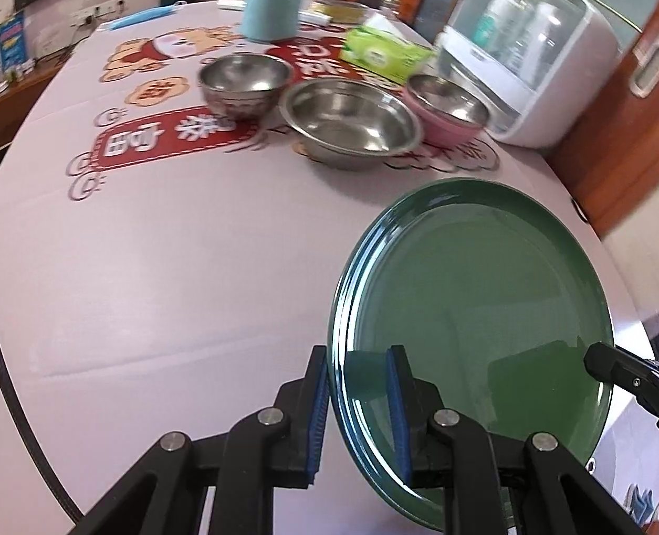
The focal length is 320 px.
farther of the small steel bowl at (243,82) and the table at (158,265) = small steel bowl
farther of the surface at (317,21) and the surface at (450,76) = surface at (317,21)
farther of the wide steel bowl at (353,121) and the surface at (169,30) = surface at (169,30)
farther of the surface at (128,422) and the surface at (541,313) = surface at (128,422)
